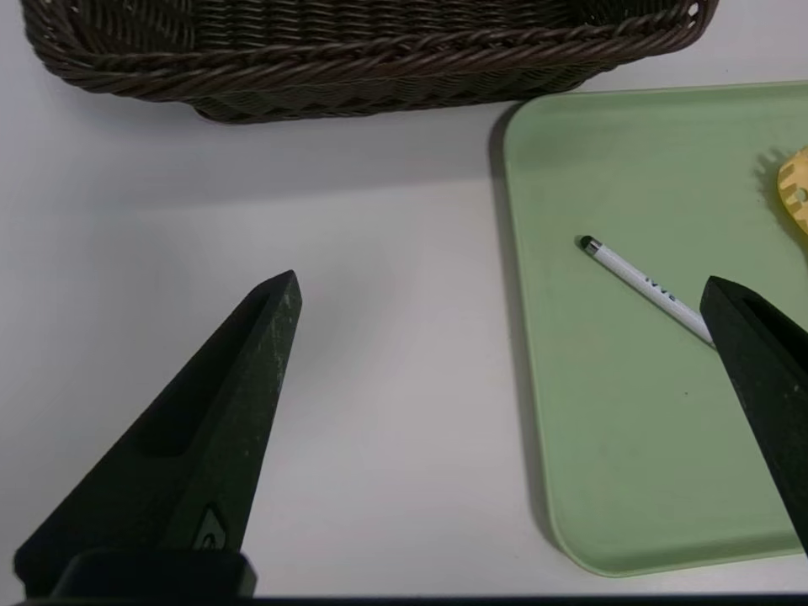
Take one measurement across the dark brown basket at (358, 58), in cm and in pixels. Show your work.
Physical size ~ 25.0 cm
Edge pixels: (43, 62), (629, 62)
Size in the image = 629 - 43 = 586 px
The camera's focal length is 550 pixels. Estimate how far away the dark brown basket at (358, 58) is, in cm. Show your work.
Distance from the camera = focal length * physical size / size in the image = 550 * 25.0 / 586 = 23.5 cm
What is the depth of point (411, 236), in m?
0.31
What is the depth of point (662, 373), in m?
0.30
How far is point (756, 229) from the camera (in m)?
0.32
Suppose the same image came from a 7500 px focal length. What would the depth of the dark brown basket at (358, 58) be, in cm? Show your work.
Distance from the camera = focal length * physical size / size in the image = 7500 * 25.0 / 586 = 320.0 cm
